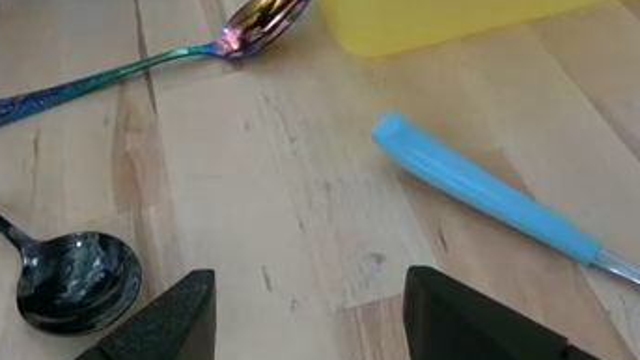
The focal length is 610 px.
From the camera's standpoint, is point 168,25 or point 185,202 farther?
point 168,25

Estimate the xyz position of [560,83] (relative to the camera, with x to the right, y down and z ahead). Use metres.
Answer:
(0.101, -0.041, 0.268)

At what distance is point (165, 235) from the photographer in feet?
0.745

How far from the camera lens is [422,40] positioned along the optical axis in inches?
11.08

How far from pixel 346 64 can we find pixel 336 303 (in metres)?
0.120

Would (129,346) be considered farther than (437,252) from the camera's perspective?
No

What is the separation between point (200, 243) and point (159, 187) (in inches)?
1.32

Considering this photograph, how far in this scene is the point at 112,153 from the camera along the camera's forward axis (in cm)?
25.4

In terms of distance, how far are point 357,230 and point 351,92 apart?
72 millimetres

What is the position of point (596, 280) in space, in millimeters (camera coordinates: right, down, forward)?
(91, 34, 210)

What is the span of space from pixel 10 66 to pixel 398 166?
0.661 ft

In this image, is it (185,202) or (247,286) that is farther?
(185,202)

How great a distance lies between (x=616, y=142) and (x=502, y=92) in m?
0.048

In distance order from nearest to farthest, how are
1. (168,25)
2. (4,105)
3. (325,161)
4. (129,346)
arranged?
(129,346), (325,161), (4,105), (168,25)

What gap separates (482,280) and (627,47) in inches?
5.47

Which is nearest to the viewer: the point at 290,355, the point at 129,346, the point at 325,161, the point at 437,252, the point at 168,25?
the point at 129,346

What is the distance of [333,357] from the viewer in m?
0.196

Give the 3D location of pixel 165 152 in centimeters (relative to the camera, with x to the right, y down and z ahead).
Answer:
(-6.7, -1.2, 25.4)

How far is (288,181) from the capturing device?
0.241 meters

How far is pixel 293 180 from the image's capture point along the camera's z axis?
0.242 metres

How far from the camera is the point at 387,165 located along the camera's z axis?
0.801 ft

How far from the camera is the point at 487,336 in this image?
0.257ft

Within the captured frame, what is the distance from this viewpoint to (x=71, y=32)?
0.307 meters
